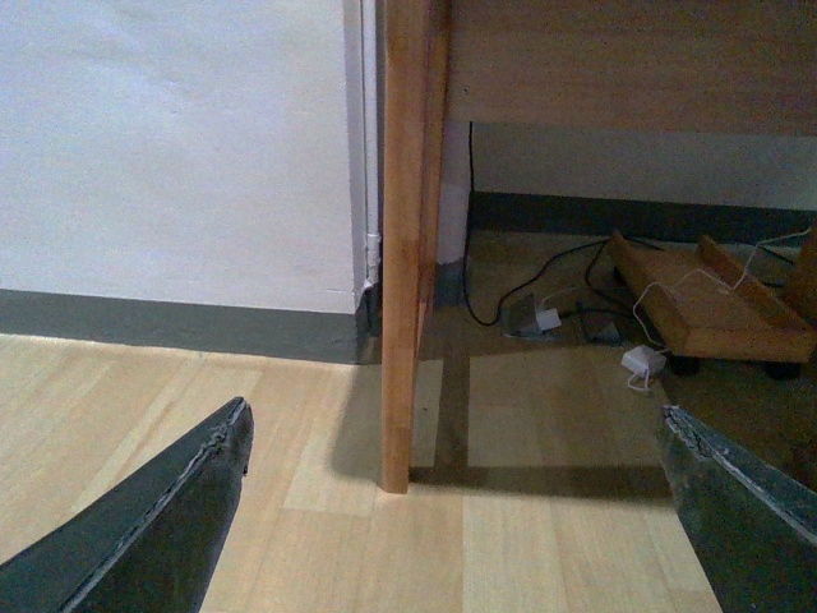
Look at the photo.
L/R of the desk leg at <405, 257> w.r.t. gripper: left
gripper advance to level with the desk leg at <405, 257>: 38.3 cm
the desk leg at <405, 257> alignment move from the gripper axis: left 1.1 cm, then down 13.3 cm
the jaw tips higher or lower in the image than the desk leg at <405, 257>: lower
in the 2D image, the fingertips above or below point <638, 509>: above
